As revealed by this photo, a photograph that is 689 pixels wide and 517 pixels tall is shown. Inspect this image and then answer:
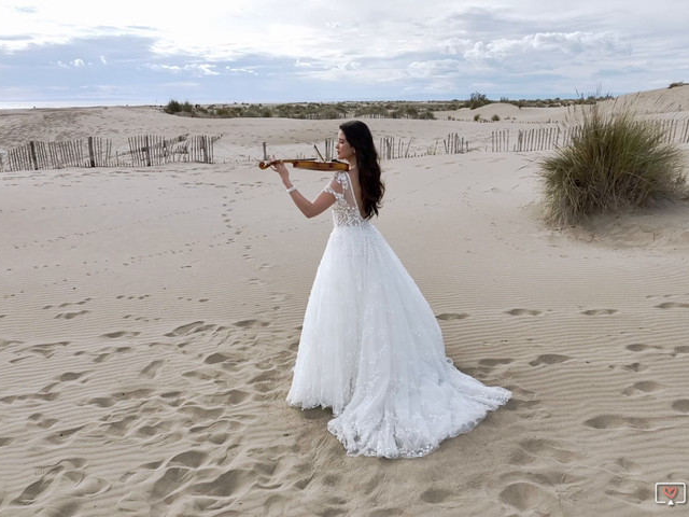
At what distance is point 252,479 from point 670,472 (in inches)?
88.3

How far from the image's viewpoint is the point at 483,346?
4812 millimetres

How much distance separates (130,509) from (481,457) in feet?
6.33

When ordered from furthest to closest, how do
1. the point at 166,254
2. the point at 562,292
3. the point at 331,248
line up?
the point at 166,254
the point at 562,292
the point at 331,248

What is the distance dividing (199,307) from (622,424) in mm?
4235

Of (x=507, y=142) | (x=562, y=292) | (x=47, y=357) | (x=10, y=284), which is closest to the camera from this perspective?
(x=47, y=357)

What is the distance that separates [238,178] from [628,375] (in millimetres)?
13002

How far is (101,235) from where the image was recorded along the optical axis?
963 cm

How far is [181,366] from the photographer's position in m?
4.70

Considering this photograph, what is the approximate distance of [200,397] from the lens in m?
4.15

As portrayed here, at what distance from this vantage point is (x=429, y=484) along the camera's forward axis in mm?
3032

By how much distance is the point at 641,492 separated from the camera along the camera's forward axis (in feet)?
9.49

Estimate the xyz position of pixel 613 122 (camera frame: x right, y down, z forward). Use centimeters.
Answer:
(386, -196, 827)

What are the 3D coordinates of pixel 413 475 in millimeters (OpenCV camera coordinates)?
(376, 1177, 3091)

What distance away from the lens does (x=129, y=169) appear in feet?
53.6

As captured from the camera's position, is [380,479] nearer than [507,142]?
Yes

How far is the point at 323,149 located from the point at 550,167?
1496cm

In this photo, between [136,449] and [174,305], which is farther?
[174,305]

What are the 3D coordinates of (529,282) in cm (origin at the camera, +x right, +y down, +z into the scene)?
(206, 27, 639)

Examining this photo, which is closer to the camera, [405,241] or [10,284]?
[10,284]

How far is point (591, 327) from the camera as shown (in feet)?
16.4

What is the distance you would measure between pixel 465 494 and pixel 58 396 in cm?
309

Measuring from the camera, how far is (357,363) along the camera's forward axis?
12.0 feet
